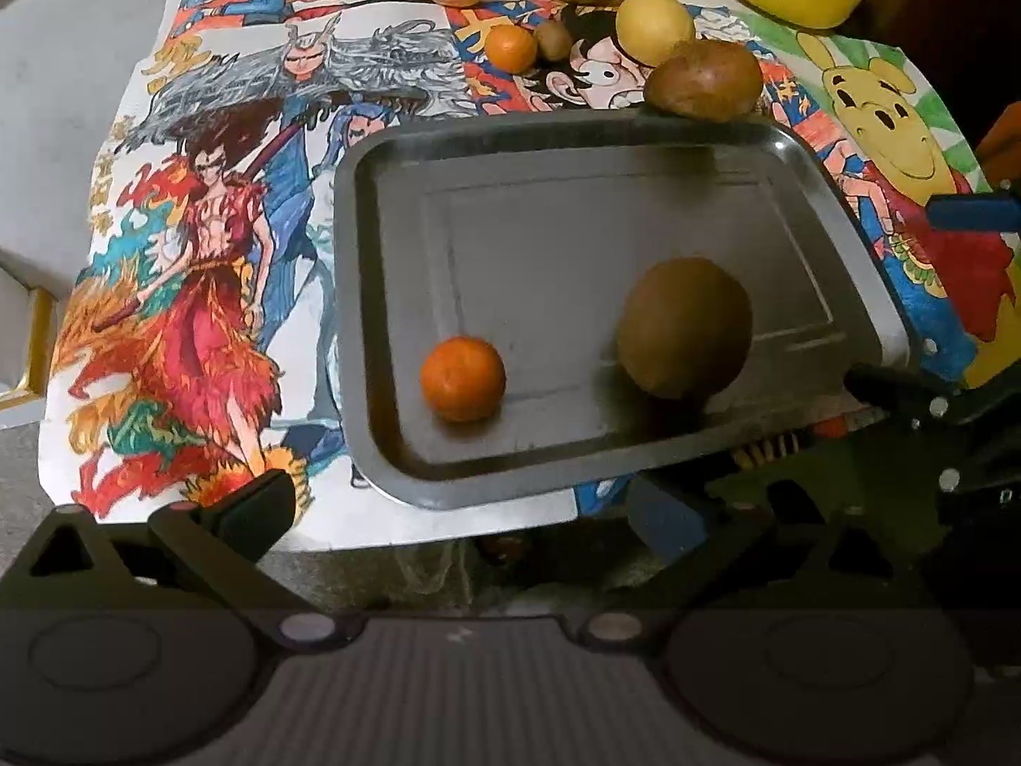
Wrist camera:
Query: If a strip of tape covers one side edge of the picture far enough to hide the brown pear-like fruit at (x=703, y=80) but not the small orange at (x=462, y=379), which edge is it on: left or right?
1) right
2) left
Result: 1
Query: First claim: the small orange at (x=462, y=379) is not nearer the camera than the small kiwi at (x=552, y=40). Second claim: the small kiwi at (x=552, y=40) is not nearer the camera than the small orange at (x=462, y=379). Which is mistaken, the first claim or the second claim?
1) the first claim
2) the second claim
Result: 1
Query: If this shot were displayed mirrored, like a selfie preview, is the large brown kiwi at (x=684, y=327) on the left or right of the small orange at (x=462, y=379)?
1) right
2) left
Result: 2
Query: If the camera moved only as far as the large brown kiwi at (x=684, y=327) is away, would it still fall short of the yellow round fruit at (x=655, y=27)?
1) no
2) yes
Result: 2
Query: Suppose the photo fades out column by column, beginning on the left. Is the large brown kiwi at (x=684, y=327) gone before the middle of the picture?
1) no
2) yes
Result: 1
